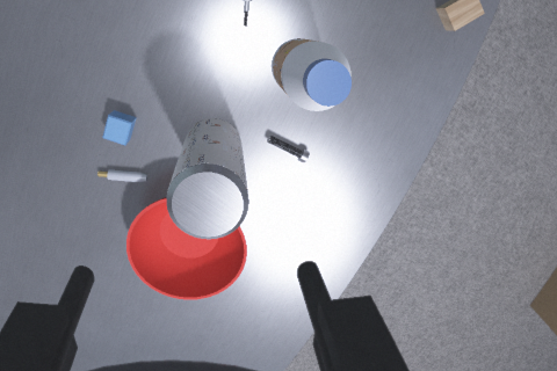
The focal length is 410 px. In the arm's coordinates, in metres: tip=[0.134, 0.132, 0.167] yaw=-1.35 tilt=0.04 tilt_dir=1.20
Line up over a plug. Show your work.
Plug: pixel (123, 175)
Spot straight below the gripper: (203, 195)
Offset right in the picture ≈ -0.083 m
Offset up in the picture ≈ -0.034 m (measured parallel to the ground, though from here the point appears above the landing spot)
Picture right, in the arm's axes = (cos(yaw), sin(yaw)) = (cos(-1.35), sin(-1.35)) = (0.219, -0.976)
Picture up, in the arm's axes = (-sin(yaw), cos(yaw)) = (0.976, 0.219)
Move = offset right · picture right + offset up · picture up = -0.083 · (0.219, -0.976) + (-0.034) · (0.976, 0.219) = (-0.051, 0.074) m
Target = tip + move = (0.134, 0.132) + (-0.051, 0.074) = (0.083, 0.206) m
Distance to move = √((-0.051)² + 0.074²) = 0.090 m
Lined up to begin with (within 0.02 m)? 0.090 ≥ 0.02, so no
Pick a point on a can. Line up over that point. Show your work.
Can: pixel (209, 182)
Spot straight below the gripper: (203, 195)
Offset right in the picture ≈ 0.004 m
Offset up in the picture ≈ 0.008 m
Picture right, in the arm's axes = (cos(yaw), sin(yaw)) = (cos(-1.35), sin(-1.35)) = (0.219, -0.976)
Picture up, in the arm's axes = (-sin(yaw), cos(yaw)) = (0.976, 0.219)
Move = offset right · picture right + offset up · picture up = 0.004 · (0.219, -0.976) + 0.008 · (0.976, 0.219) = (0.009, -0.002) m
Target = tip + move = (0.134, 0.132) + (0.009, -0.002) = (0.143, 0.130) m
Distance to move = √(0.009² + (-0.002)²) = 0.009 m
Lined up to begin with (within 0.02 m)? 0.009 < 0.02, so yes
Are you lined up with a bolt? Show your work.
Bolt: pixel (289, 148)
Spot straight below the gripper: (203, 195)
Offset right in the picture ≈ 0.073 m
Offset up in the picture ≈ -0.009 m (measured parallel to the ground, though from here the point appears above the landing spot)
Picture right, in the arm's axes = (cos(yaw), sin(yaw)) = (cos(-1.35), sin(-1.35)) = (0.219, -0.976)
Picture up, in the arm's axes = (-sin(yaw), cos(yaw)) = (0.976, 0.219)
Move = offset right · picture right + offset up · picture up = 0.073 · (0.219, -0.976) + (-0.009) · (0.976, 0.219) = (0.007, -0.073) m
Target = tip + move = (0.134, 0.132) + (0.007, -0.073) = (0.141, 0.059) m
Distance to move = √(0.007² + (-0.073)²) = 0.073 m
Lined up (within 0.02 m)? 0.073 ≥ 0.02, so no
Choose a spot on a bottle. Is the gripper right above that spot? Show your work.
Bottle: pixel (312, 73)
Spot straight below the gripper: (203, 195)
Offset right in the picture ≈ 0.070 m
Offset up in the picture ≈ 0.071 m
Picture right, in the arm's axes = (cos(yaw), sin(yaw)) = (cos(-1.35), sin(-1.35)) = (0.219, -0.976)
Picture up, in the arm's axes = (-sin(yaw), cos(yaw)) = (0.976, 0.219)
Move = offset right · picture right + offset up · picture up = 0.070 · (0.219, -0.976) + 0.071 · (0.976, 0.219) = (0.085, -0.053) m
Target = tip + move = (0.134, 0.132) + (0.085, -0.053) = (0.219, 0.079) m
Distance to move = √(0.085² + (-0.053)²) = 0.100 m
Lined up (within 0.02 m)? 0.100 ≥ 0.02, so no
